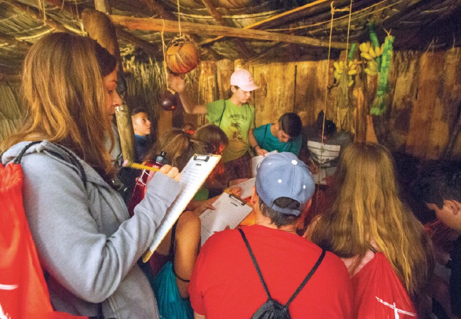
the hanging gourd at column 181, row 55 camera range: 177.4 centimetres
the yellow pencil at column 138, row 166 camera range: 87.8 centimetres
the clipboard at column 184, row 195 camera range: 79.4 centimetres
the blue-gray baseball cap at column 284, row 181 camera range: 94.4 centimetres
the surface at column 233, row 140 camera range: 246.1 centimetres
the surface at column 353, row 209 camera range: 117.4 centimetres
